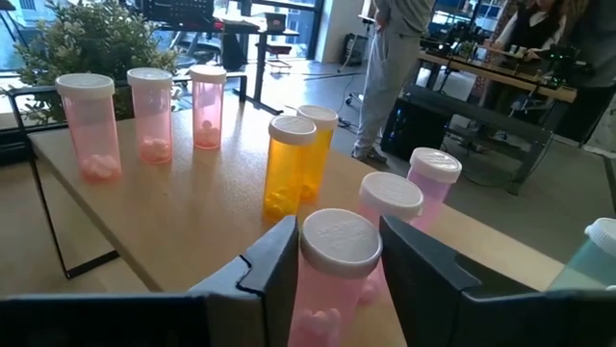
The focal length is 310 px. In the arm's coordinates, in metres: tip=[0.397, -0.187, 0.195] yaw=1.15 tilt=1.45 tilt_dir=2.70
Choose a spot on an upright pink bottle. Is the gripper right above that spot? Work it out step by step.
Upright pink bottle: pixel (336, 280)
Spot straight below the gripper: (316, 331)
Offset right in the picture: about -0.004 m
Offset up in the picture: about -0.019 m (measured in the arm's xy plane; from this camera angle, the point appears above the landing spot)
Picture right, in the arm's axes = (cos(yaw), sin(yaw)) = (cos(1.15), sin(1.15)) = (0.408, 0.913)
Picture up, in the arm's axes = (-sin(yaw), cos(yaw)) = (-0.913, 0.408)
Move = offset right * picture right + offset up * picture up = -0.004 * (0.408, 0.913) + (-0.019) * (-0.913, 0.408) = (0.016, -0.011) m
New position = tip + move = (0.397, -0.187) + (0.016, -0.011) = (0.413, -0.198) m
Distance to move = sqrt(0.016^2 + (-0.011)^2) = 0.019 m
Lined up (within 0.02 m)? 0.019 < 0.02, so yes
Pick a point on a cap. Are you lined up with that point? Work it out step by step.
Cap: pixel (339, 240)
Spot straight below the gripper: (316, 331)
Offset right in the picture: about -0.004 m
Offset up in the picture: about -0.011 m (measured in the arm's xy plane; from this camera angle, the point appears above the landing spot)
Picture right, in the arm's axes = (cos(yaw), sin(yaw)) = (cos(1.15), sin(1.15)) = (0.408, 0.913)
Picture up, in the arm's axes = (-sin(yaw), cos(yaw)) = (-0.913, 0.408)
Move = offset right * picture right + offset up * picture up = -0.004 * (0.408, 0.913) + (-0.011) * (-0.913, 0.408) = (0.008, -0.008) m
New position = tip + move = (0.397, -0.187) + (0.008, -0.008) = (0.405, -0.195) m
Distance to move = sqrt(0.008^2 + (-0.008)^2) = 0.011 m
Lined up (within 0.02 m)? 0.011 < 0.02, so yes
